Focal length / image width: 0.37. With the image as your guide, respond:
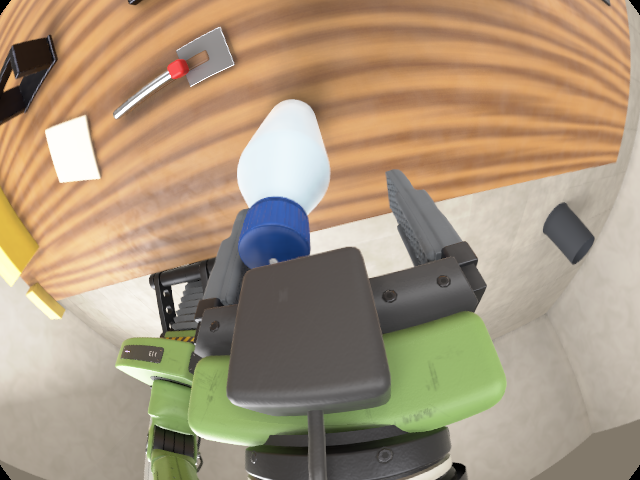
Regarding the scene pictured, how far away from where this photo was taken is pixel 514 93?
249 millimetres

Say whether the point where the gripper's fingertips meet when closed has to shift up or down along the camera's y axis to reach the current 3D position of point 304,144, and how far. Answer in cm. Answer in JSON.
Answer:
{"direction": "up", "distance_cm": 3.5}

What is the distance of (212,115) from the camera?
0.910 ft

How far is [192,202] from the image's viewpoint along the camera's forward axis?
0.369m

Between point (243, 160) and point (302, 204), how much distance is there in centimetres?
5.3

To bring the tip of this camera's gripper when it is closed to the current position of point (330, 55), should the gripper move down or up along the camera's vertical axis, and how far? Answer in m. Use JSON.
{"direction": "up", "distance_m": 0.213}

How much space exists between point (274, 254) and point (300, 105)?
21.0 cm

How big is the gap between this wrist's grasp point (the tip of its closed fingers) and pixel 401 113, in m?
0.239

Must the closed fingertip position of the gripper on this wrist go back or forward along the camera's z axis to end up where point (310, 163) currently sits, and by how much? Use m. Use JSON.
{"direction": "back", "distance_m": 0.023}

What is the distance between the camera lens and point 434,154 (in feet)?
1.101

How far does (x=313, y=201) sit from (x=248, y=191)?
1.50 inches

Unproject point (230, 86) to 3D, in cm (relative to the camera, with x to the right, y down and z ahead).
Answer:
(-12.0, -20.6, 25.4)

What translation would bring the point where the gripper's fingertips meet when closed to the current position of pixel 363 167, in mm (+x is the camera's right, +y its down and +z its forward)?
(67, -89, 193)

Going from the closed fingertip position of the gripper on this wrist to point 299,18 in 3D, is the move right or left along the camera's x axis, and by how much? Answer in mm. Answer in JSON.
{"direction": "left", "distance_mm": 26}

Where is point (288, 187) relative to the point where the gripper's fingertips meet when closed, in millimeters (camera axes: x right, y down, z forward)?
(-17, -4, -39)

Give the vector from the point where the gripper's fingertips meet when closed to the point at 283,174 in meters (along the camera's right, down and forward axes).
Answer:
(-0.020, -0.011, -0.037)

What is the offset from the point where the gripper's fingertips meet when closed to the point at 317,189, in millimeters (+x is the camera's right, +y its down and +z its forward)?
(-2, -7, -18)

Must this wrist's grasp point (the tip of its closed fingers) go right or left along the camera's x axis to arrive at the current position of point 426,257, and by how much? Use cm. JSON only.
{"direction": "right", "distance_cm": 4.3}

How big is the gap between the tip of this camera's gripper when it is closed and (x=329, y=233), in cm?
127.3

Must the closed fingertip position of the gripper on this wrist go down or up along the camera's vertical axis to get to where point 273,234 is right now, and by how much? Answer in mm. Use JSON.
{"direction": "down", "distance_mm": 21}
